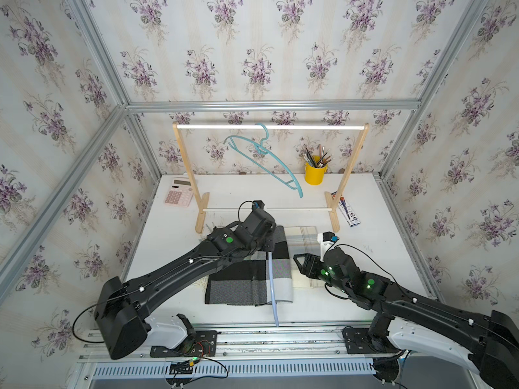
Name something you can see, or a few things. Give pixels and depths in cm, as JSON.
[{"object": "teal clothes hanger", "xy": [287, 184], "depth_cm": 82.1}, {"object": "yellow pencil cup", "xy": [314, 176], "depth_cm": 116.7}, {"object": "pencils in cup", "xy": [323, 158], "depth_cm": 114.1}, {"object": "pink calculator", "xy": [179, 193], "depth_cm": 112.9}, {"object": "blue white pencil box", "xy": [352, 219], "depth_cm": 104.5}]
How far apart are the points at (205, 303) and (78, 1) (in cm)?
101.1
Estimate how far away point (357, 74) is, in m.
0.91
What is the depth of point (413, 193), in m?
1.06
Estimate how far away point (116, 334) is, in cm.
39.2
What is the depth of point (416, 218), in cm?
103.7
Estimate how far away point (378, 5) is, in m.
0.75
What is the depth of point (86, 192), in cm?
77.9
